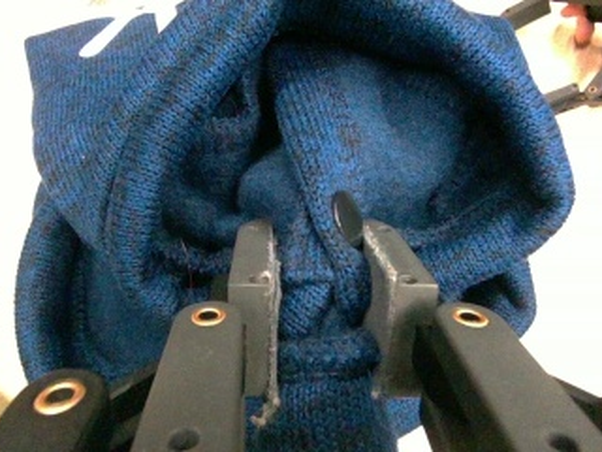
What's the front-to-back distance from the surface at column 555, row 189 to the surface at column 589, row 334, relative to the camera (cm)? 19.8 cm.
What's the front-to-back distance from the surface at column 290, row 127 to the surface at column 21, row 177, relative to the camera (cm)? 18.9 cm.
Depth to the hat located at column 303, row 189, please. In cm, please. 10.6 cm.
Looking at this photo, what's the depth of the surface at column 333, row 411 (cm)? 9.1 cm.
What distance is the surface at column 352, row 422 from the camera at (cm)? 9.1 cm.
